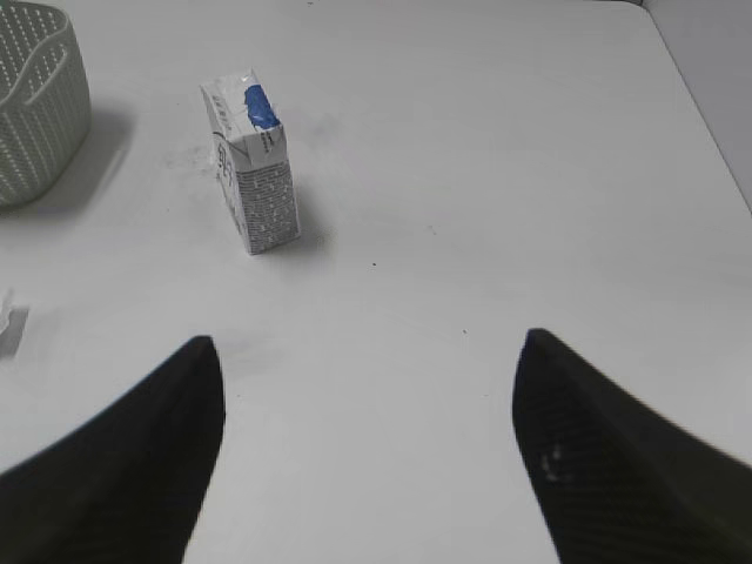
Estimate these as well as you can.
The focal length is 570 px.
Q: Determine the lateral and vertical displacement of the end effector required to align it with the basket at pixel <45, 105> in the gripper's own frame. In mm, please. Roughly is fine. Spell it out.
A: two hundred nineteen millimetres left; five millimetres up
Q: What's the forward offset of the basket at pixel <45, 105> from the fingertips along the tool axis, in mm? Roughly is fine. Spell it out.
A: three hundred fourteen millimetres
